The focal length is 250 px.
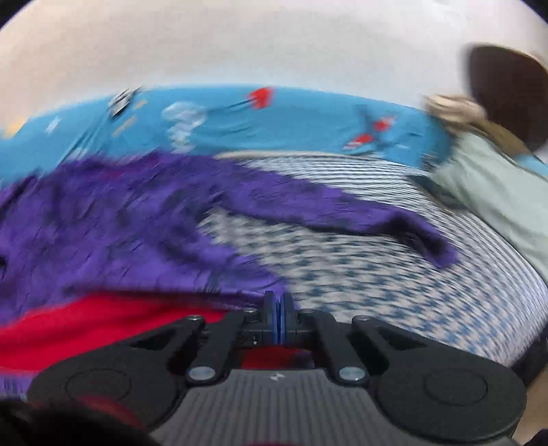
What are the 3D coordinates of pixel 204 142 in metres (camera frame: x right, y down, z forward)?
(-0.159, -0.211, 0.522)

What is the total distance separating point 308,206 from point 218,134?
30.0 cm

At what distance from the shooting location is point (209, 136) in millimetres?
520

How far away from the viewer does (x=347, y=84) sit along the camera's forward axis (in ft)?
2.016

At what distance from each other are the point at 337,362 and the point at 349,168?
1.675 ft

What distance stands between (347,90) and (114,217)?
2.193 ft

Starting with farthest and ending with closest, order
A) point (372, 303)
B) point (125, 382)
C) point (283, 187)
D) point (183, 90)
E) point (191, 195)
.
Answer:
1. point (183, 90)
2. point (283, 187)
3. point (191, 195)
4. point (372, 303)
5. point (125, 382)

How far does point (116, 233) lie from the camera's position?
0.277 metres

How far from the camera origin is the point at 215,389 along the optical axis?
5.1 centimetres

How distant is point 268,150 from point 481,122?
564 millimetres

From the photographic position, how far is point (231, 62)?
0.529 metres

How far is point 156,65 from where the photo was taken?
483mm

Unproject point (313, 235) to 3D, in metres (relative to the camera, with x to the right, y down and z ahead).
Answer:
(0.046, -0.004, 0.312)

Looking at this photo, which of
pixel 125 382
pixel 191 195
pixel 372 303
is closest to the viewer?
pixel 125 382

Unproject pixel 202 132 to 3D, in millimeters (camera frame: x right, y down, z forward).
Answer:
(-163, -232, 514)

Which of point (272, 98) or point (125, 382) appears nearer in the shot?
point (125, 382)

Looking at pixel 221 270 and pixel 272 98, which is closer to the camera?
pixel 221 270

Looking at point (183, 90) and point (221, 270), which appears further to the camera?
point (183, 90)

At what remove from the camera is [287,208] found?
0.348m

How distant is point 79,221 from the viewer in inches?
11.20

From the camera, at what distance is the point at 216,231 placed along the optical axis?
0.306m

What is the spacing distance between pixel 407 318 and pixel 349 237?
0.434 feet

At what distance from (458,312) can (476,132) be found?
52.0cm
